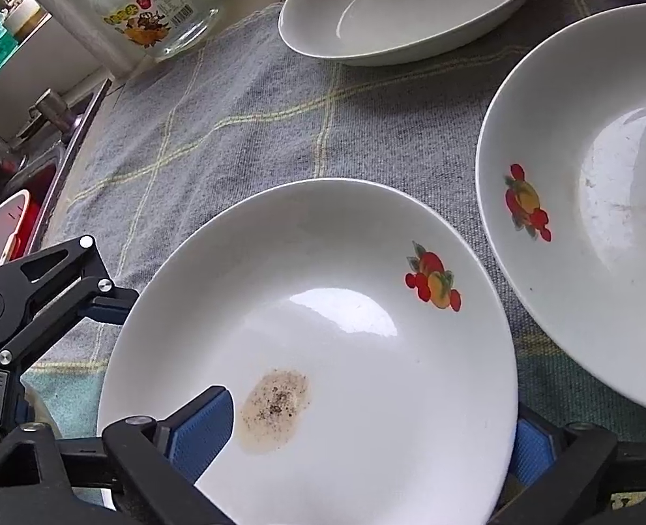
Operator: How far does the camera sit from point <25, 302>? Tell me briefly.
Robot: Estimated at 20.3 centimeters.
Operator: How far does the camera sit from point <478, 10>? Tell me briefly.
Robot: Estimated at 24.8 centimeters.
Operator: How far does the camera sit from point <324, 511>? Tell me briefly.
Robot: Estimated at 16.0 centimeters.
Operator: How far does the camera sit from point <551, 32>? Tell me briefly.
Robot: Estimated at 21.9 centimeters.
